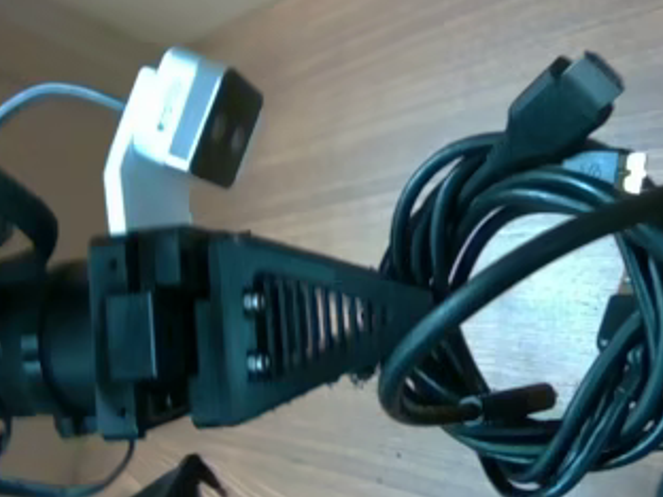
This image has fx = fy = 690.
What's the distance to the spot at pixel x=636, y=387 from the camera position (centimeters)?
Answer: Close to 18.5 cm.
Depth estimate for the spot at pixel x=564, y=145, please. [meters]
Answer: Maybe 0.188 m.
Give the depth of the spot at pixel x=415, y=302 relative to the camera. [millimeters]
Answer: The camera is 239 mm from the spot at pixel x=415, y=302.
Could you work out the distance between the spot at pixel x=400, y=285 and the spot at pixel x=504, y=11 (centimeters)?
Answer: Roughly 34.5 cm in a straight line.
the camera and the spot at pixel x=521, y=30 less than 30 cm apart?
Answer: no
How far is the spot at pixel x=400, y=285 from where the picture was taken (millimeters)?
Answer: It's roughly 239 mm from the lens.
